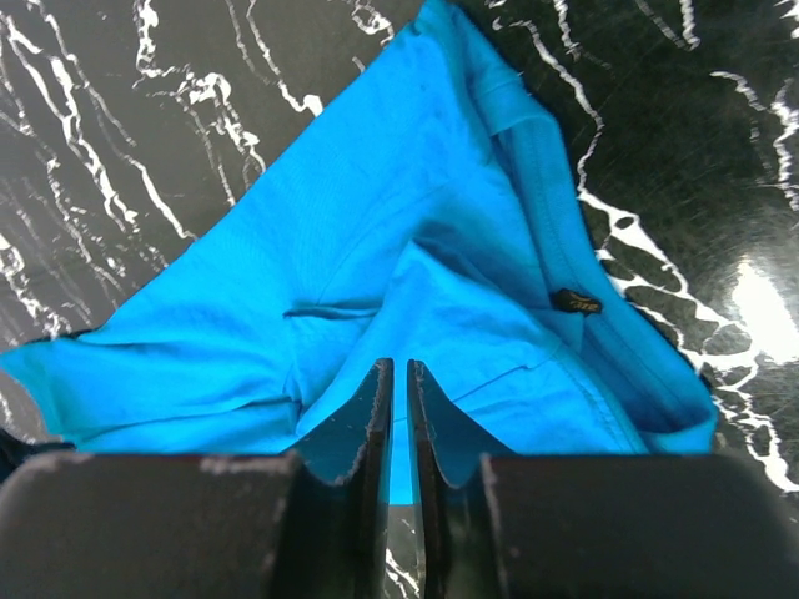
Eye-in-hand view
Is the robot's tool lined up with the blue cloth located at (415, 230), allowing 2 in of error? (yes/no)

yes

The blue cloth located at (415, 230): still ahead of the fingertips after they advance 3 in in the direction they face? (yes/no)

yes

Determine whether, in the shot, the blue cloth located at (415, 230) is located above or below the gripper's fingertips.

above

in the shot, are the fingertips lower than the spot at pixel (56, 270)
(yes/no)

yes

